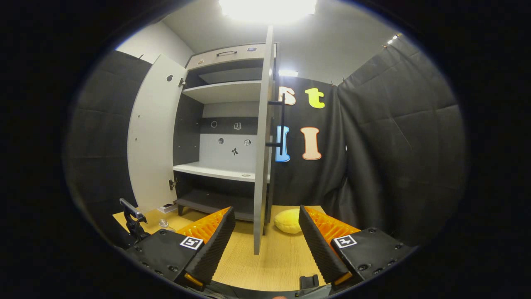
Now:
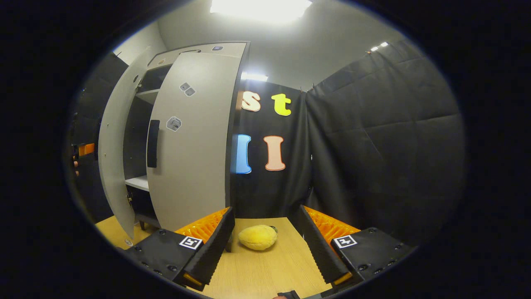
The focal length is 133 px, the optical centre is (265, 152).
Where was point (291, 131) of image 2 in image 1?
[325, 122]
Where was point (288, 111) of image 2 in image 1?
[322, 104]
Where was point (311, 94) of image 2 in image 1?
[342, 88]
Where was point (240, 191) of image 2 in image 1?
[279, 178]
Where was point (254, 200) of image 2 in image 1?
[291, 188]
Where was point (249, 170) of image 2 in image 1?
[287, 158]
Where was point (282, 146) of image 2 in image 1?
[318, 137]
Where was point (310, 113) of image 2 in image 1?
[343, 106]
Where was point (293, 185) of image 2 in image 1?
[329, 174]
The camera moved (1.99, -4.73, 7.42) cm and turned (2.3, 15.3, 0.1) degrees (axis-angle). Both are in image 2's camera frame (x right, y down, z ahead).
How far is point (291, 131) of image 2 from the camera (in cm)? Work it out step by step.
In image 1: (325, 122)
Lens distortion: too large to triangulate
Estimated depth ≈ 109.5 cm
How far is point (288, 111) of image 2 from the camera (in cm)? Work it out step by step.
In image 1: (322, 104)
Lens distortion: too large to triangulate
Estimated depth ≈ 113.1 cm
